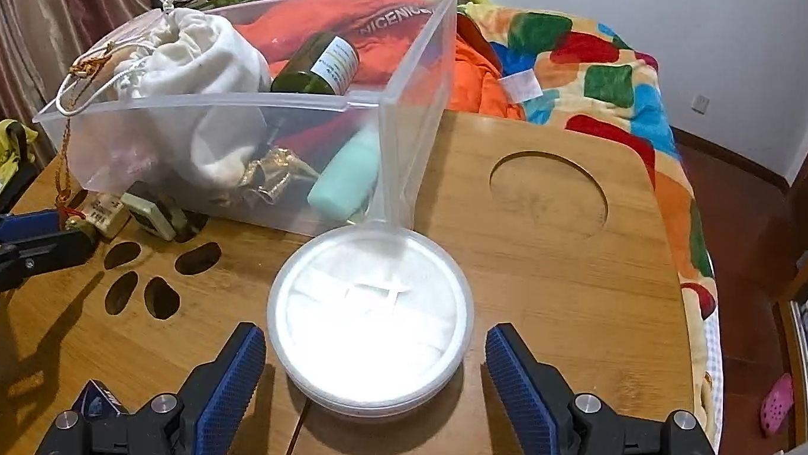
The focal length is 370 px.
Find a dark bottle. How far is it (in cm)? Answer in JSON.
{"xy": [320, 69], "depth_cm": 18.6}
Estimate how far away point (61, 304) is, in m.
0.151
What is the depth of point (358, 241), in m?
0.125
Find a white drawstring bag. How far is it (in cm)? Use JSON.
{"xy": [202, 69], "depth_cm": 14.2}
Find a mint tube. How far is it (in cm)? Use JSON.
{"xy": [343, 182], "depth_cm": 12.7}
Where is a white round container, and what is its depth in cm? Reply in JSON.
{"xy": [370, 318], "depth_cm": 10.6}
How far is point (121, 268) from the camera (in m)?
0.164
